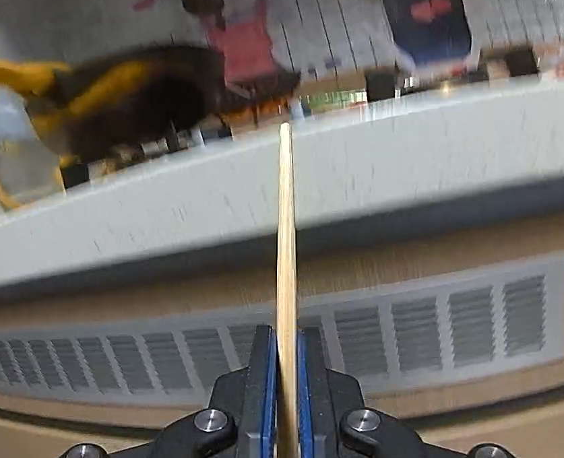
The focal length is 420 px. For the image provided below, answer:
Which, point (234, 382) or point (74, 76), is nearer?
point (234, 382)

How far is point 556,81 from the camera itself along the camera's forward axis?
18.4 centimetres

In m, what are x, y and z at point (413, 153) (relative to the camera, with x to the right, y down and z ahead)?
(0.070, -0.040, 0.211)

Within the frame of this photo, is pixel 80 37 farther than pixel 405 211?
Yes

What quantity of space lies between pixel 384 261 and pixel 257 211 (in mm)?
85

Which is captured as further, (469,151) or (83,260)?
(83,260)

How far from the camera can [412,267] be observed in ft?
0.82

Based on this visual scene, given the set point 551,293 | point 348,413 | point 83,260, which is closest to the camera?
point 348,413

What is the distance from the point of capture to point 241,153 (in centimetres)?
23.2

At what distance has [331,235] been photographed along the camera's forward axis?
25.7 centimetres

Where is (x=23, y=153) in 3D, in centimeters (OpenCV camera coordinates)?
(-51.7, -15.2, 70.4)

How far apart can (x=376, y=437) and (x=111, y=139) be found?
1.737ft

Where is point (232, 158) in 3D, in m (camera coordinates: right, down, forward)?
(-0.029, -0.040, 0.234)

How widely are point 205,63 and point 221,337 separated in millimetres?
395

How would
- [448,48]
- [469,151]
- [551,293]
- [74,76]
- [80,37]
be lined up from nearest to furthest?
[469,151], [551,293], [74,76], [448,48], [80,37]

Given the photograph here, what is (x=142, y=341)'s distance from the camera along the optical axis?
0.31 m

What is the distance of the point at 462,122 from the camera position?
0.659 ft

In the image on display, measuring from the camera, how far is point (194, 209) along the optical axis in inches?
9.70

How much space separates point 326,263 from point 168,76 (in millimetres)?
355

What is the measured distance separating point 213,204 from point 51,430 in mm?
369

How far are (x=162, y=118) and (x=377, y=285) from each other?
38.7 centimetres

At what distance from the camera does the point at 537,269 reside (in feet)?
0.76

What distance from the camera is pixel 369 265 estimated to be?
0.26 metres
